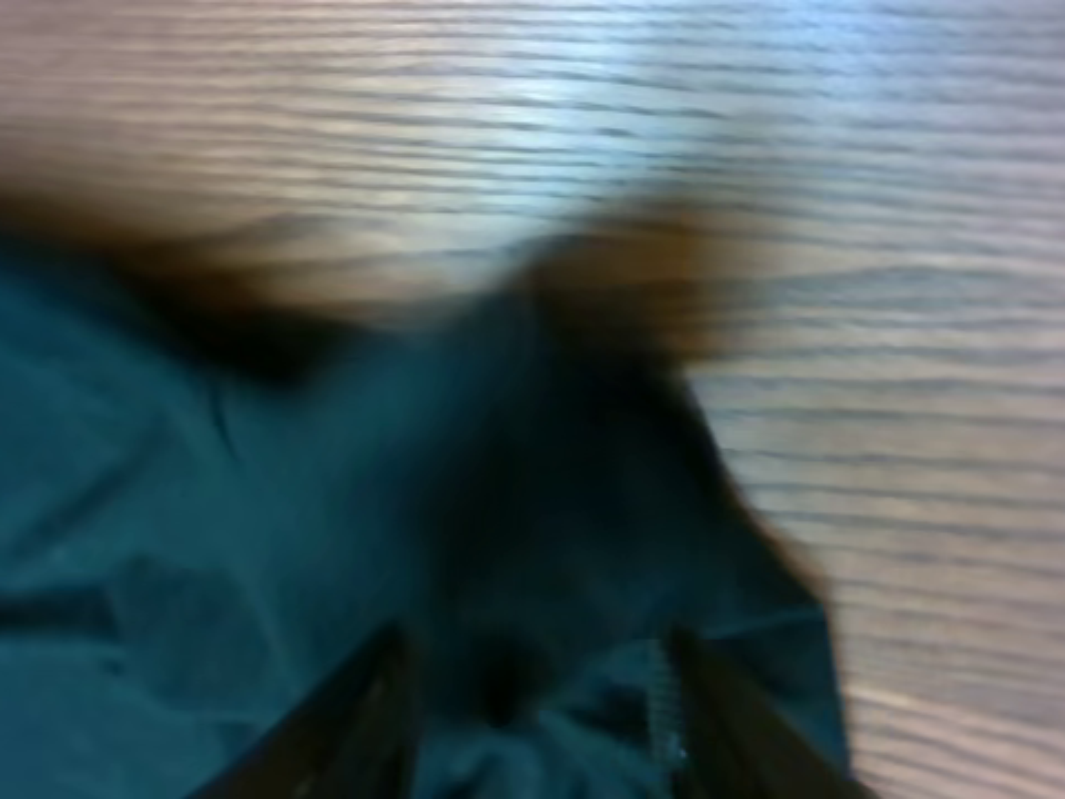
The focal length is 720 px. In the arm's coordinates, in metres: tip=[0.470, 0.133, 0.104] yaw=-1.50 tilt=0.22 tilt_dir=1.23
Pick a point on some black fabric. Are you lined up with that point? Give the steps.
Black fabric: at (136, 524)
Going straight down, the gripper lands at: (616, 396)
Error right in the image ≈ -0.169 m
Error up in the image ≈ -0.064 m
Image right, in the arm's axes = (cos(yaw), sin(yaw)) = (cos(-1.50), sin(-1.50)) = (0.071, -0.997)
Image up, in the arm's axes = (-sin(yaw), cos(yaw)) = (0.997, 0.071)
Move = error right · image right + error up · image up = -0.169 · (0.071, -0.997) + (-0.064) · (0.997, 0.071) = (-0.076, 0.164) m
New position = tip + move = (0.470, 0.133) + (-0.076, 0.164) = (0.394, 0.297) m
Length of the move = √((-0.076)² + 0.164²) = 0.181 m
Lined up (within 0.02 m)? 0.181 ≥ 0.02, so no
